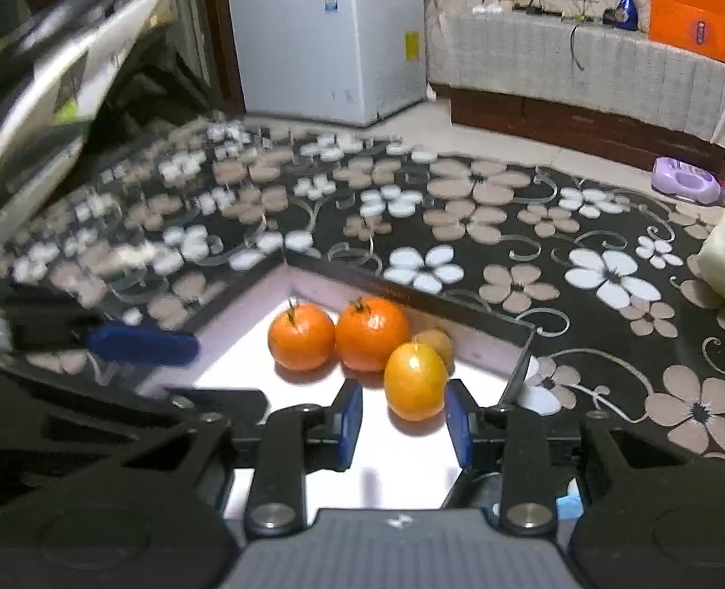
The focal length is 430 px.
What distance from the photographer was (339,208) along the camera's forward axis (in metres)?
0.407

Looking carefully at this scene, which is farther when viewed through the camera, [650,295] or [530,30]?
[530,30]

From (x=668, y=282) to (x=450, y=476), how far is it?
0.763 ft

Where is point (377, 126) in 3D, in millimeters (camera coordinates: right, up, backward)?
(57, 752, -1867)

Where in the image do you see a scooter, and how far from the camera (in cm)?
(59,73), 77.8 cm

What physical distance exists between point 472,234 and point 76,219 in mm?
479

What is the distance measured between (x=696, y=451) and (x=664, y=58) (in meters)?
1.510

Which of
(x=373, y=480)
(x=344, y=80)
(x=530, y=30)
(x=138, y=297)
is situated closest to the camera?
(x=373, y=480)

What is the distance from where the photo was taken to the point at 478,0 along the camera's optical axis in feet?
5.593

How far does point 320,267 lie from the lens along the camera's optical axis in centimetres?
27.9

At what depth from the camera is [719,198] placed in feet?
3.720

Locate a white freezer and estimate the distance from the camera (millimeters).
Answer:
(331, 26), 1581 millimeters

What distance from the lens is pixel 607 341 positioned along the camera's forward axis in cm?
24.7

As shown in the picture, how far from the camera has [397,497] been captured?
190 mm

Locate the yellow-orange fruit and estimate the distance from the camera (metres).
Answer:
[416, 383], 0.205 metres

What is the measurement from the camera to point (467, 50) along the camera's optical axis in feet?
5.018

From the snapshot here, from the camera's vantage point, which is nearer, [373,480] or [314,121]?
[373,480]

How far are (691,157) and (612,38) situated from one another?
52.4 centimetres

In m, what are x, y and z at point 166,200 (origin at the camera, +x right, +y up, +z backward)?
(-0.230, 0.108, -0.468)

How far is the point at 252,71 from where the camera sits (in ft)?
6.535
